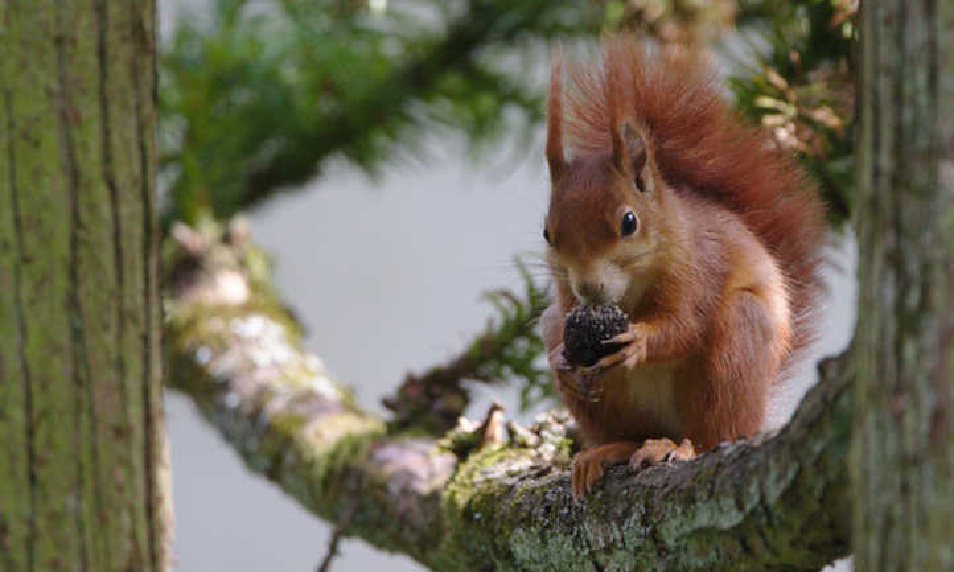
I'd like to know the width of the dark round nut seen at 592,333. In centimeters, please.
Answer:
2.5 cm
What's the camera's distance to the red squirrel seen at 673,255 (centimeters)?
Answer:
79.2 cm
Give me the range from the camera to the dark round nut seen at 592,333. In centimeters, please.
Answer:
74.5 cm
